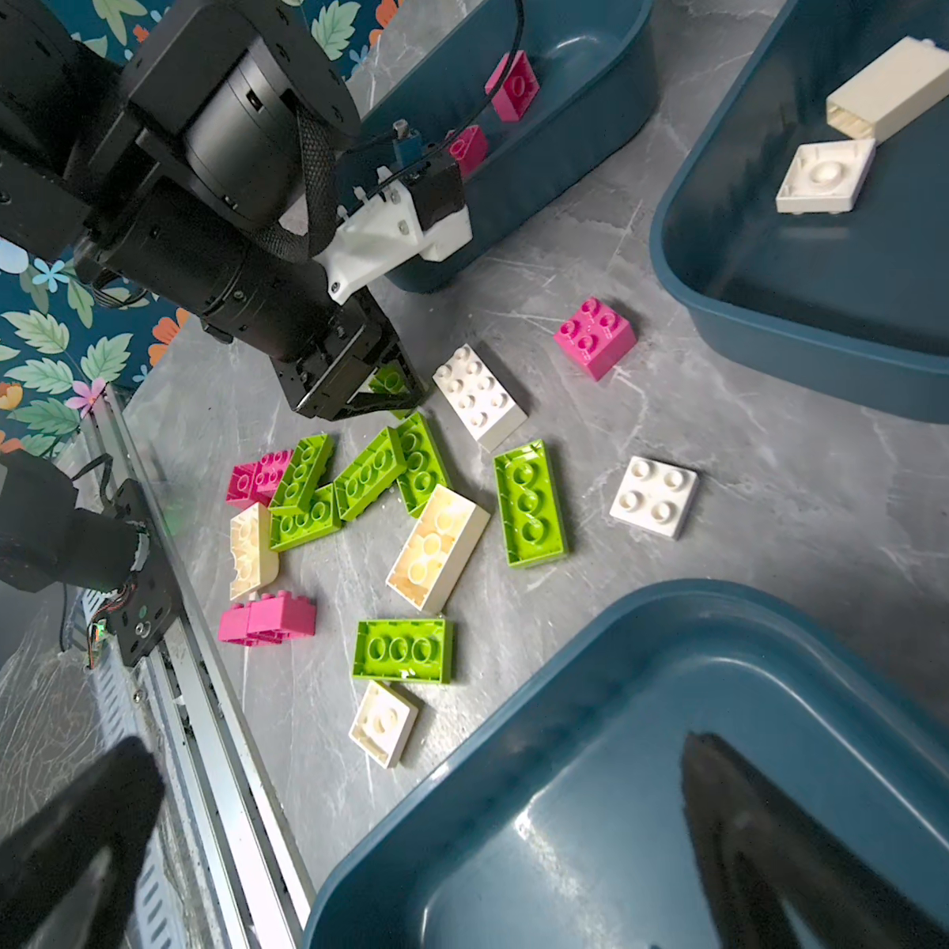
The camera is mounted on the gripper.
### If the pink brick @ (597, 338) and the lime oblong brick @ (312, 452) are sorted by x with reverse=True, which ends up last, the lime oblong brick @ (312, 452) or the pink brick @ (597, 338)?
the lime oblong brick

### In 'from the camera, the pink brick @ (597, 338) is on the ___ of the lime oblong brick @ (312, 452)', which option is incorrect, right or left?
left

